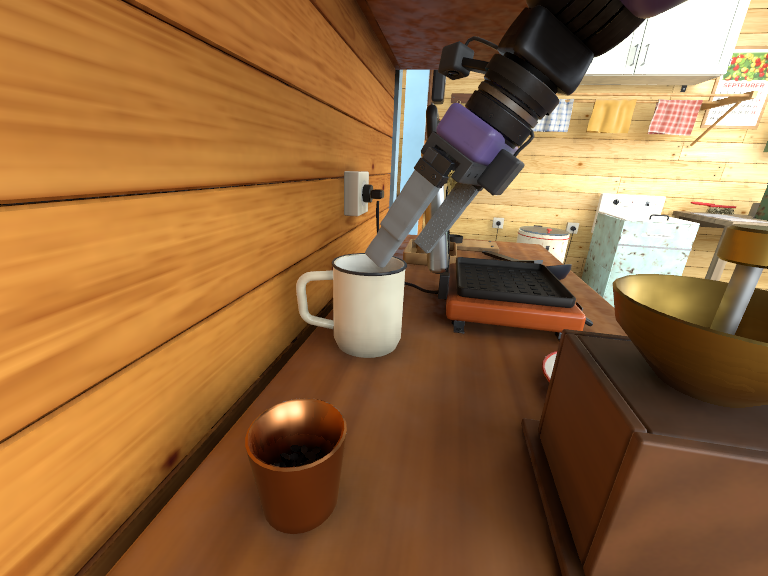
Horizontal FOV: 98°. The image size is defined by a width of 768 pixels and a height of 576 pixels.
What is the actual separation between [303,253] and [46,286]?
328 millimetres

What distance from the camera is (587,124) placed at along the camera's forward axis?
245.5cm

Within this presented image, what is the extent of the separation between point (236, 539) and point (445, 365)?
0.27 meters

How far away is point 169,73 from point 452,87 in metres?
2.76

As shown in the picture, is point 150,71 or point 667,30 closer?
point 150,71

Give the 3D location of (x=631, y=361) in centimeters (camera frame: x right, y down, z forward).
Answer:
(16.4, 4.9, 22.3)

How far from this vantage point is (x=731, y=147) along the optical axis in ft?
7.68

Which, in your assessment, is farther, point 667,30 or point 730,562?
point 667,30

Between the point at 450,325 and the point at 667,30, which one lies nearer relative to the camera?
the point at 450,325

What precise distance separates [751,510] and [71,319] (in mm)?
359

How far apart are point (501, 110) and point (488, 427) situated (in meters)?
0.28

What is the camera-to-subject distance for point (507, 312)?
477mm

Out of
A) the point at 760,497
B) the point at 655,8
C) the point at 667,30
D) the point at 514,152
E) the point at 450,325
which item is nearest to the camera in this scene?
the point at 760,497

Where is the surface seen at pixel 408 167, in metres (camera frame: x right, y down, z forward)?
(0.154, -0.758, 2.118)

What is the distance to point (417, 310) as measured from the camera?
56.2cm

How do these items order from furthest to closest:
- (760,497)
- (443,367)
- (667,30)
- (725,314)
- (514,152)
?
(667,30) > (443,367) > (514,152) > (725,314) > (760,497)

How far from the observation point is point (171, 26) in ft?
0.77

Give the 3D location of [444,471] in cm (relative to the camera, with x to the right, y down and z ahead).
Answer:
(4.8, 14.5, 26.6)

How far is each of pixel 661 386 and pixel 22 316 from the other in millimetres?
347

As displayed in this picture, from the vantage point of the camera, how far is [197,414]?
0.993ft

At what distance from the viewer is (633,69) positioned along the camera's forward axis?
6.837 feet

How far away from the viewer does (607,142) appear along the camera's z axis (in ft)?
8.10

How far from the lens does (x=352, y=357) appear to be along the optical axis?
417mm
